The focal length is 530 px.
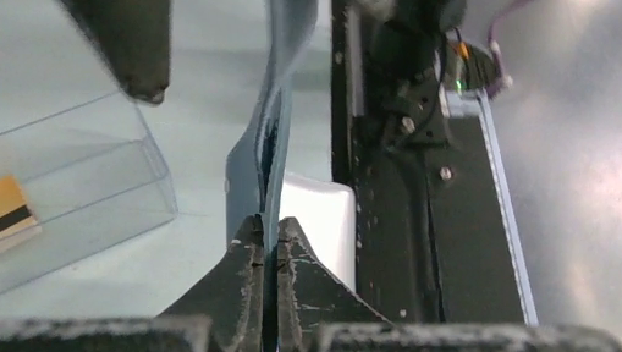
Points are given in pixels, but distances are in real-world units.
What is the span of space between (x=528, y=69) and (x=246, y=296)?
1.705 ft

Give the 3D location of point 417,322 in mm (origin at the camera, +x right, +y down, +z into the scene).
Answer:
(75, 103, 381)

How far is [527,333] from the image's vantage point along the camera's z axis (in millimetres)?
35

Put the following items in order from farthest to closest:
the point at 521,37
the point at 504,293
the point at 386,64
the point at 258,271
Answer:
the point at 521,37 > the point at 386,64 > the point at 504,293 > the point at 258,271

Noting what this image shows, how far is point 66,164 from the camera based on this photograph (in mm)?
436

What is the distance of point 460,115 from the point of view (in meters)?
0.49

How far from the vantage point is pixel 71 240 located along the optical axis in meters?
0.40

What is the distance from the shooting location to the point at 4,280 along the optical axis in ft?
1.23

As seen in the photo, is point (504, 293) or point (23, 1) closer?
point (504, 293)

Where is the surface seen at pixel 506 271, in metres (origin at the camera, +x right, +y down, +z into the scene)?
(0.147, 0.072, 0.407)

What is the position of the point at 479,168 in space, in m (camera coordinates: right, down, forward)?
(0.144, -0.007, 0.460)

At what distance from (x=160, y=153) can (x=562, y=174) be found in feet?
1.14

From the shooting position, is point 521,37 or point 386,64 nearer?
point 386,64

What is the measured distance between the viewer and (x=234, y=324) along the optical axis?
75 millimetres

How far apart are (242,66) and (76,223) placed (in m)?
0.22

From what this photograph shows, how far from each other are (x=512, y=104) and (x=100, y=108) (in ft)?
1.27

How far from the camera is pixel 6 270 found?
378mm

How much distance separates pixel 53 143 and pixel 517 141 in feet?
1.35

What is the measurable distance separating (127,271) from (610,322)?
13.93 inches

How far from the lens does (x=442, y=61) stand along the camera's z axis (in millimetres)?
498

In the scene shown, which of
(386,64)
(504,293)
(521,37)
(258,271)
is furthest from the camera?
(521,37)

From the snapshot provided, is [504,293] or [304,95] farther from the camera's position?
[304,95]

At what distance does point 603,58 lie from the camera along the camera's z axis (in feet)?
1.82
